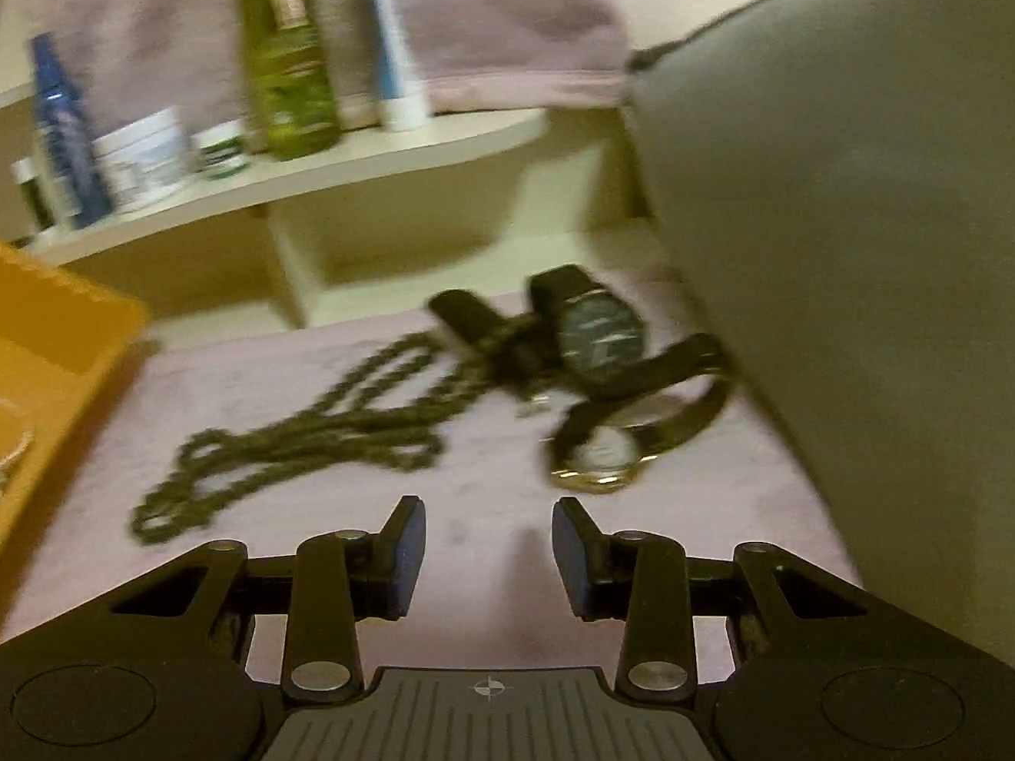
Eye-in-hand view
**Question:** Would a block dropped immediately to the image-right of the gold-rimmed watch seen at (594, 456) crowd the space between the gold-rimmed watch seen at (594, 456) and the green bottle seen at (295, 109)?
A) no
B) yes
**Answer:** A) no

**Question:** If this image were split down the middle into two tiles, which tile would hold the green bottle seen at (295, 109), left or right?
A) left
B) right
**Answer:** A) left

